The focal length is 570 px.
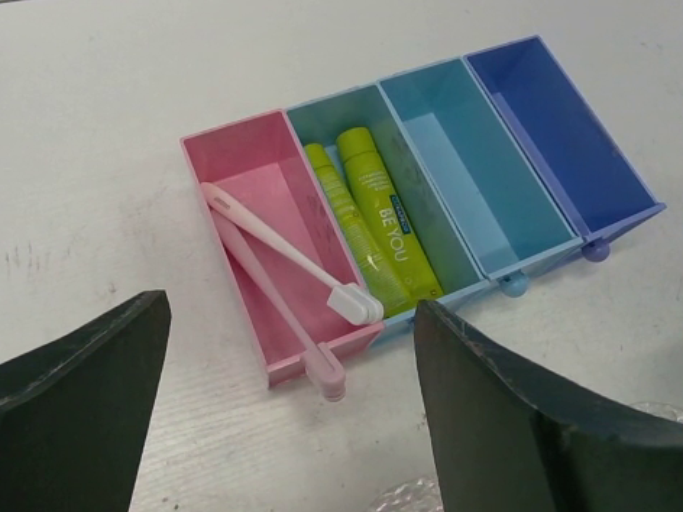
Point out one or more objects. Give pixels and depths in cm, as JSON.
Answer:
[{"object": "pink bin", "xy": [227, 167], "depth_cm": 42.3}]

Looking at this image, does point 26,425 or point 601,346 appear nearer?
point 26,425

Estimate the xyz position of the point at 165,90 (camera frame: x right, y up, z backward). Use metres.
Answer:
(-0.148, 0.139, -0.466)

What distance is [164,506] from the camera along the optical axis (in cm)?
35.4

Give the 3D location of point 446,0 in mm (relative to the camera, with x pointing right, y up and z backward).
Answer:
(102, 249, -553)

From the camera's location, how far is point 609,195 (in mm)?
446

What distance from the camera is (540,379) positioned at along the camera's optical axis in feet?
0.303

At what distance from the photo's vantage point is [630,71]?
55.4 centimetres

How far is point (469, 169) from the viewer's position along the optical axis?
47.2 centimetres

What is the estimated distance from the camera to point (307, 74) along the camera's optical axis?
494 millimetres

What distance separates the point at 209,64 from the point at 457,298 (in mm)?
295

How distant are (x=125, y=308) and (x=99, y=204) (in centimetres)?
32.6

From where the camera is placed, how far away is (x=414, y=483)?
0.383 m

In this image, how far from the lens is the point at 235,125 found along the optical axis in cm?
37.7

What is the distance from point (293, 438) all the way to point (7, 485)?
12.76 inches

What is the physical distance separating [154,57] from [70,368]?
447 mm

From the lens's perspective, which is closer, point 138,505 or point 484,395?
point 484,395

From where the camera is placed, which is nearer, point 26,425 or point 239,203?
point 26,425
